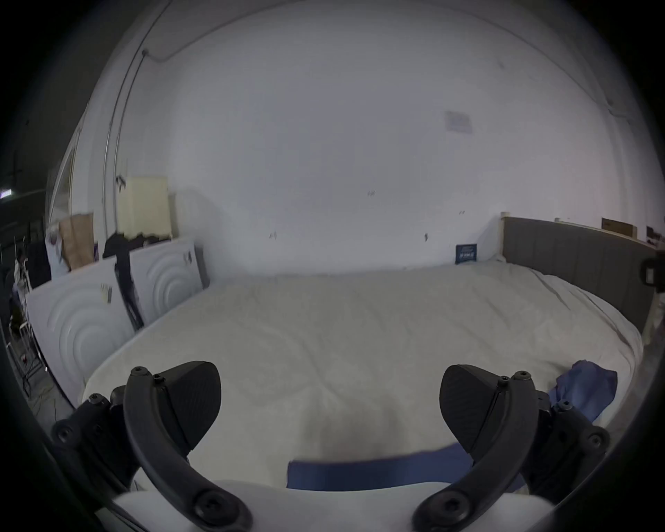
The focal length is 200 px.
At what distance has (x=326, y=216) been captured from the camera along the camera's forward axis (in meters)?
1.190

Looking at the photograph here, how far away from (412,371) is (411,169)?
3.682 feet

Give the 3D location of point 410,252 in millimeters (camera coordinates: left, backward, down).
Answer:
(-495, -1196, -92)

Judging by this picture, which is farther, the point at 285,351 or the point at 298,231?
the point at 298,231

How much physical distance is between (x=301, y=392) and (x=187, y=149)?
1819mm

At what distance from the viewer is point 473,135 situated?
3.063 ft

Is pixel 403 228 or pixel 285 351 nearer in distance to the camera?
pixel 285 351

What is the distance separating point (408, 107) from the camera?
0.945 metres

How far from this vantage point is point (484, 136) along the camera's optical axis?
3.014ft

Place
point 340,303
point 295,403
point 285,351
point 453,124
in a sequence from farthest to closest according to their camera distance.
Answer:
1. point 453,124
2. point 340,303
3. point 285,351
4. point 295,403

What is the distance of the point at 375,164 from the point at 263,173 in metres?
0.718

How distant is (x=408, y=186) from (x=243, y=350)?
1192 millimetres

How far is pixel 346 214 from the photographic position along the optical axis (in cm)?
117.5

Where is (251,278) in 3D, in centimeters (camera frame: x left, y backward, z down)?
(50.6, -116.6, 7.5)

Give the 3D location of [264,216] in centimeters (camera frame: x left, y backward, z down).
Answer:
(44.6, -122.4, -32.9)

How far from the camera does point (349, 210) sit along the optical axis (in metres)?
1.167

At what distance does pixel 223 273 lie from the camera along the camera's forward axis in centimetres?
135.7

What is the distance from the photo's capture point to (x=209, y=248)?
1.321 meters

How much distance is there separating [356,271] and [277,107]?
124.4 cm

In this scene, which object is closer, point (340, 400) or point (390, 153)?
point (340, 400)

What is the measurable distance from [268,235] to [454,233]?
123.7 centimetres

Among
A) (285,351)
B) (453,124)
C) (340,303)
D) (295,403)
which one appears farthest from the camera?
(453,124)

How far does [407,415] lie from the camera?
0.275m
